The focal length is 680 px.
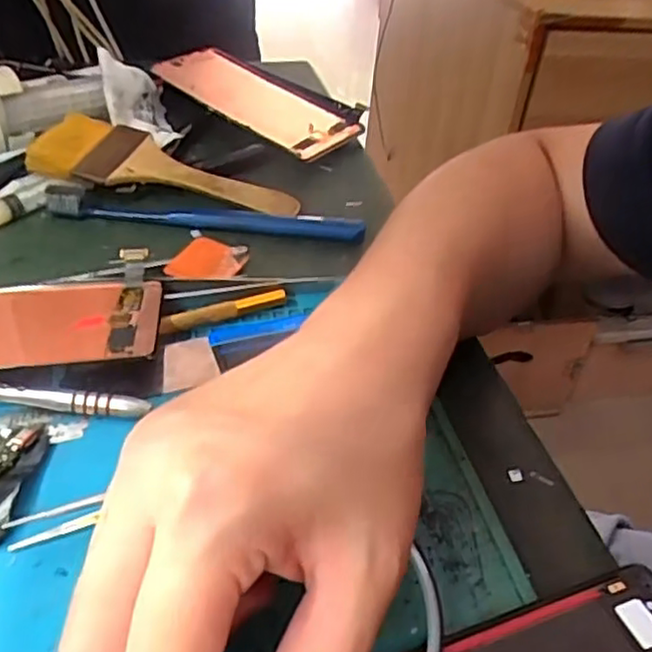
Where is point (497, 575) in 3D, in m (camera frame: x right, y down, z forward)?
(0.061, 0.089, 0.241)

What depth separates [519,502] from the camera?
268 millimetres

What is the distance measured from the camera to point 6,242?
376 millimetres

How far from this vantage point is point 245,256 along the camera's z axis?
379 millimetres

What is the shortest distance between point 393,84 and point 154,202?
91.0cm

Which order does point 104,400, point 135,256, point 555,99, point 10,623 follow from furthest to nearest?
point 555,99
point 135,256
point 104,400
point 10,623

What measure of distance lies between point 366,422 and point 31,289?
21.6 cm

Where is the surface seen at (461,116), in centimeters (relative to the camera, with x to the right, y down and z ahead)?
(26.4, -40.9, 133.0)

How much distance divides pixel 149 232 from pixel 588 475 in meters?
1.077

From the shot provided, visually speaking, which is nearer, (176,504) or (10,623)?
(176,504)

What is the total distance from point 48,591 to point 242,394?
0.106m

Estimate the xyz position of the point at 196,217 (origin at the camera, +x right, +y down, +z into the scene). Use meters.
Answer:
(-0.076, -0.064, 0.400)

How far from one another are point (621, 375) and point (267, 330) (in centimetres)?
124.7

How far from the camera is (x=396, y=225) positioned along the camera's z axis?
0.970ft

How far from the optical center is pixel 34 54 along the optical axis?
1.833ft

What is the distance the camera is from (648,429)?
1.334m

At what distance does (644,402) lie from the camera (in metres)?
1.382

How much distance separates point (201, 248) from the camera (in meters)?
0.377

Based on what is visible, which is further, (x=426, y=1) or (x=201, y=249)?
(x=426, y=1)

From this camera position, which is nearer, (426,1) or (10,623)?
(10,623)

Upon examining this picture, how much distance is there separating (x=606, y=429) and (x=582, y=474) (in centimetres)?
12.7

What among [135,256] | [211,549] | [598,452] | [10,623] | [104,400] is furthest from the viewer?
[598,452]

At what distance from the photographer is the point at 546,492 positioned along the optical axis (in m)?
0.272
